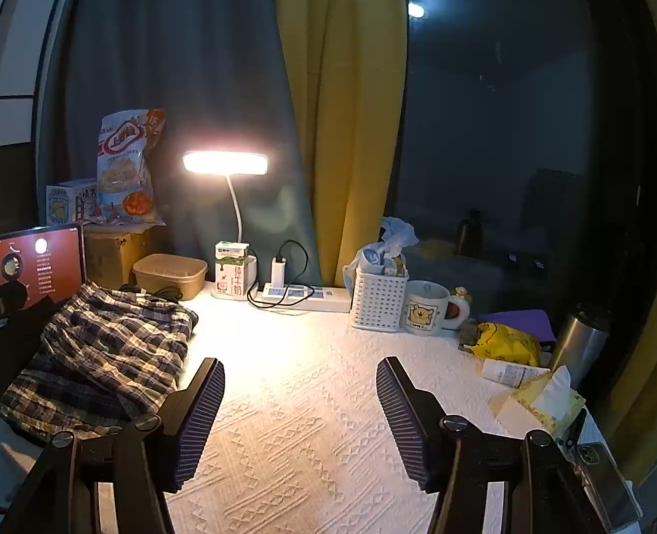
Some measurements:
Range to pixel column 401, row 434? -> Roughly 84 millimeters.
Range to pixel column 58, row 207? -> Roughly 507 millimeters.
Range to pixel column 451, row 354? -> Roughly 514 millimeters.
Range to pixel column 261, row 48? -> Roughly 438 millimeters.
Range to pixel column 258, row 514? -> Roughly 219 millimeters.
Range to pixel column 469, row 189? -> Roughly 744 millimeters.
